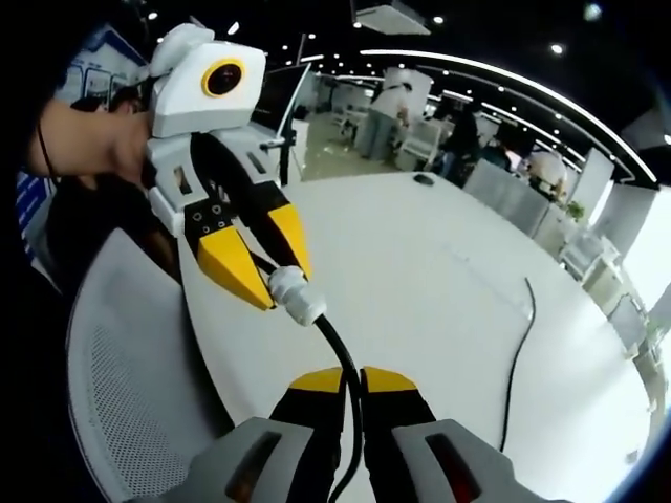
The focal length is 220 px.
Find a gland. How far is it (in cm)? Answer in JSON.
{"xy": [295, 294], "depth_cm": 10.1}
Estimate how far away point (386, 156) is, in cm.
339.4
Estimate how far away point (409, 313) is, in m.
0.360
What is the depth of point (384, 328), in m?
0.331
